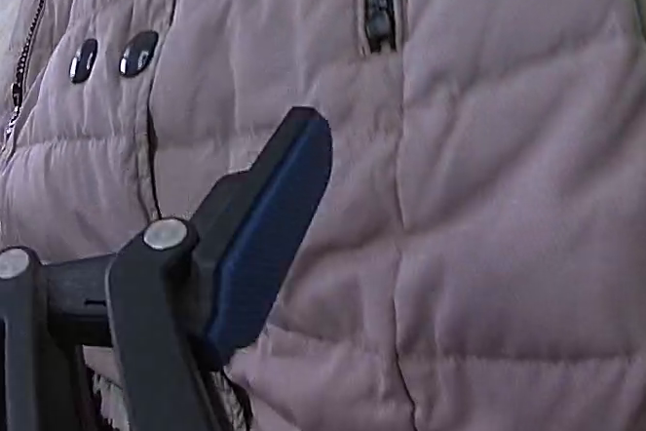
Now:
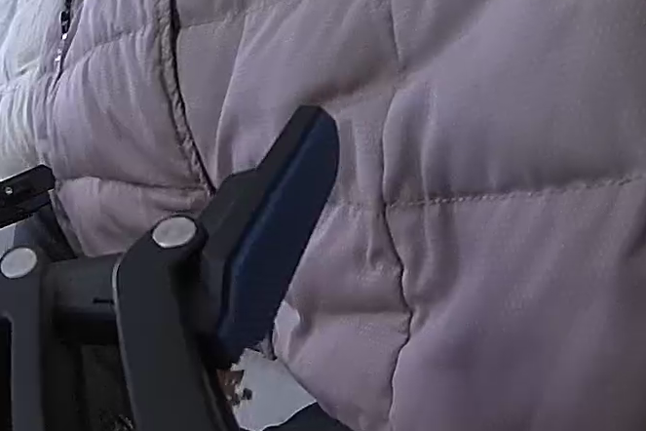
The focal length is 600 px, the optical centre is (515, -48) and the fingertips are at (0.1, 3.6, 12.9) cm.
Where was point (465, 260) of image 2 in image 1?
[481, 407]
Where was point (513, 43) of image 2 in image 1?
[528, 239]
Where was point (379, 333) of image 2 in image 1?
out of view
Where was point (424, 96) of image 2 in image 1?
[437, 272]
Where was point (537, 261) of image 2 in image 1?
[553, 417]
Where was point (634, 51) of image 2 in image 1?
[641, 258]
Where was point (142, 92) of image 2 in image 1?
[117, 202]
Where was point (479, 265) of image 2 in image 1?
[498, 414]
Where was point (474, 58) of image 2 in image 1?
[487, 244]
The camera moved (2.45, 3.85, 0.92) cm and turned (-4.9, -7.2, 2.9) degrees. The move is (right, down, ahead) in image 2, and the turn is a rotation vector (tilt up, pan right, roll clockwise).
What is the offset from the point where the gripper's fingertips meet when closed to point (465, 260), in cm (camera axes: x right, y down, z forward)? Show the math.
Match in image 1: (481, 407)
Lens distortion: large, but it has little effect on this depth
Without the rotation = (481, 407) rotated by (4.9, 7.2, -2.9) degrees = (577, 331)
Shift in x = 577 − 465 = 112 px
Pixels from centre = 577 − 515 = 62 px
Depth = (focal length × move right − pixels from centre × move ahead) / shift = (600 × 2.45 − 62 × 0.92) / 112 = (1470 − 57.04) / 112 = 1412.96 / 112 = 12.6 cm
Right of the camera ≈ -1.2 cm
Down from the camera ≈ 7.1 cm
Offset = (right, down, depth) − fingertips = (-1.2, 7.1, 12.6) − (0.1, 3.6, 12.9) = (-1.3, 3.5, -0.3) cm
Between the fingers? no
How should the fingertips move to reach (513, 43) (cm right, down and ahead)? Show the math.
Match in image 1: (528, 239)
Lens distortion: too large to triangulate
Depth by eye ≈ 13.2 cm
Right of the camera = (x − centre x) × depth / focal length = (513 − 515) × 13.2 / 600 = 0.0 cm
Down from the camera = (y − centre y) × depth / focal length = (43 − (-48)) × 13.2 / 600 = 2.0 cm
Offset = (right, down, depth) − fingertips = (0.0, 2.0, 13.2) − (0.1, 3.6, 12.9) = (-0.1, -1.6, 0.3) cm
Between the fingers? maybe
